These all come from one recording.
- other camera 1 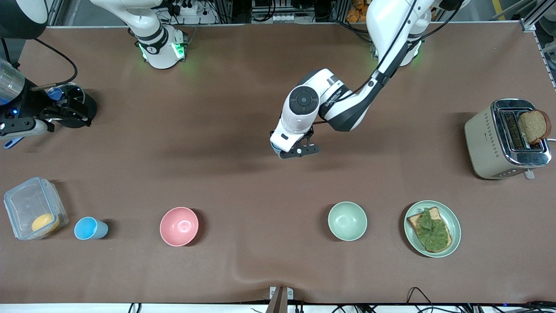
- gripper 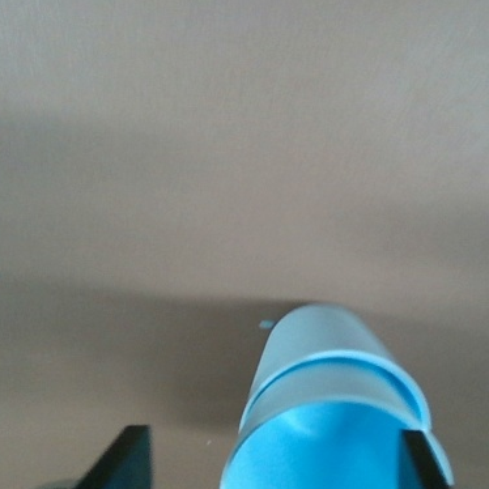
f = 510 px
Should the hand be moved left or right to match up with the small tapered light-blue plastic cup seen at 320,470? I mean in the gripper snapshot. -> Right.
